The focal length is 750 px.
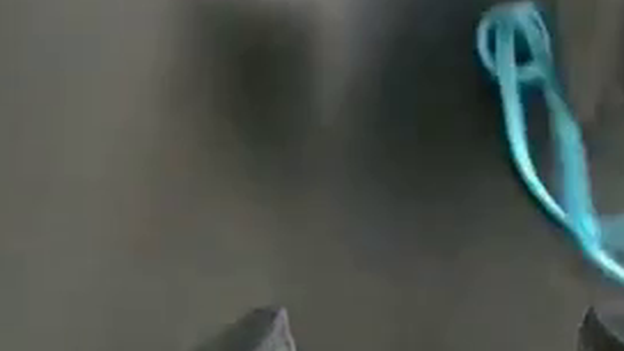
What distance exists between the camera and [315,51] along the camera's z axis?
201 millimetres

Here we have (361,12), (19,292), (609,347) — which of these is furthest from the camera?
(361,12)

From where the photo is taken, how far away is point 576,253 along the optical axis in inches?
7.23

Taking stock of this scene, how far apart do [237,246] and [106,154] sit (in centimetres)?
3.9

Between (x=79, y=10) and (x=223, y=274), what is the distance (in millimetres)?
80

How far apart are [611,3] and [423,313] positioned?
0.08 m

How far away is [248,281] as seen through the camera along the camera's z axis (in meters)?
0.18

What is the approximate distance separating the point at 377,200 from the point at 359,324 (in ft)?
0.10

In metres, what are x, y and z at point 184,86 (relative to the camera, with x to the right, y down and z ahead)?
(-0.032, -0.022, 0.194)

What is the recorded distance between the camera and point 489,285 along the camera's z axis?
179 mm

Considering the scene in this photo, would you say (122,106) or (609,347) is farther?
(122,106)

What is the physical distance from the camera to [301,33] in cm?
20.2

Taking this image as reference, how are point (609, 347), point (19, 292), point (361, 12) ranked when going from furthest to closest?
point (361, 12) > point (19, 292) > point (609, 347)

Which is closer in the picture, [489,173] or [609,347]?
[609,347]

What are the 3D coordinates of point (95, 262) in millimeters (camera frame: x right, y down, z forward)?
(-50, 20, 176)

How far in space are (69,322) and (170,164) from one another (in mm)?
44

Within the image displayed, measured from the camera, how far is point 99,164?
0.18 m

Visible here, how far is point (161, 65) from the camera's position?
19.6 cm

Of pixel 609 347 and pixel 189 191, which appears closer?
pixel 609 347

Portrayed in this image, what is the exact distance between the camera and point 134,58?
7.72 inches

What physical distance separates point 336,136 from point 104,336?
74 mm

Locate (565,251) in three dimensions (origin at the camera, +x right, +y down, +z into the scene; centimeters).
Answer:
(6.5, 1.9, 18.4)

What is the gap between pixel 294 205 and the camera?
0.604 ft
